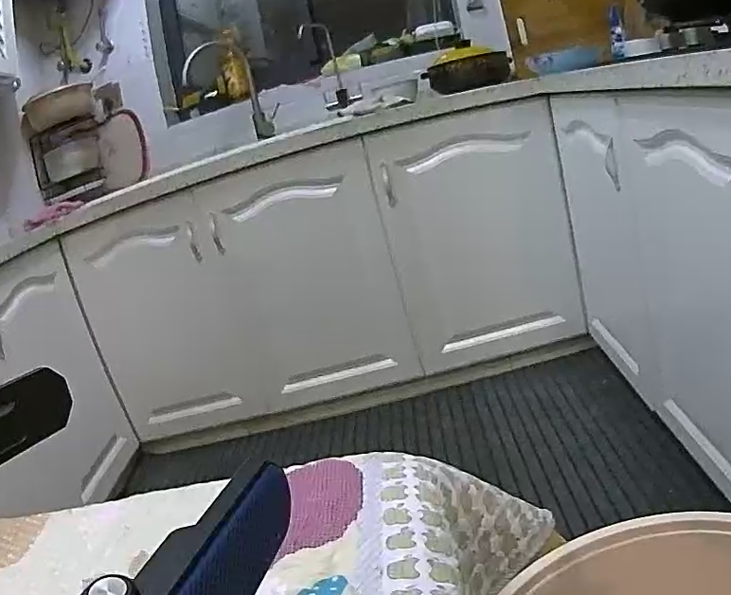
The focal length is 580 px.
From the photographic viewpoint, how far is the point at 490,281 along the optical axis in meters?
1.50

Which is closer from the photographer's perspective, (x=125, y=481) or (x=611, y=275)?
(x=611, y=275)

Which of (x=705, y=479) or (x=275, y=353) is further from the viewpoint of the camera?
(x=275, y=353)

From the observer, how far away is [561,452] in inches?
45.61

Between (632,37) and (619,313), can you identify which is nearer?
(619,313)

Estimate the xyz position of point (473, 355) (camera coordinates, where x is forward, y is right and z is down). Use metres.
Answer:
(1.560, 0.291, 0.158)

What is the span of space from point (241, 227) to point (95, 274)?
1.556ft

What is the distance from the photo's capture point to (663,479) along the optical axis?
0.95 metres

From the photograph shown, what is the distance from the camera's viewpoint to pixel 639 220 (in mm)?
930

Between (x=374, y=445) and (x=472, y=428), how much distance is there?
0.25 metres

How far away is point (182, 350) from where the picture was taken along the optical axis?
160.4cm

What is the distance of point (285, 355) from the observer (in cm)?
159.4

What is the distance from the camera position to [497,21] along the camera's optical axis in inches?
68.92

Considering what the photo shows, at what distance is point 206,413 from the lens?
1.66 m

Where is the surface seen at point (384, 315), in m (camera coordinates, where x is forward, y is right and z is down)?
(1.542, 0.051, 0.046)

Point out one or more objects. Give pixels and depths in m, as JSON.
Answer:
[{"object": "cream round bin", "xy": [532, 585], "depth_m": 0.354}, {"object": "dark ribbed floor", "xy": [428, 433], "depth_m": 1.411}, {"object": "sink tap", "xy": [259, 118], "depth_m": 1.817}]

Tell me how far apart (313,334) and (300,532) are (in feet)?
3.91

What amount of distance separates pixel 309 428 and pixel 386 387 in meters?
0.25
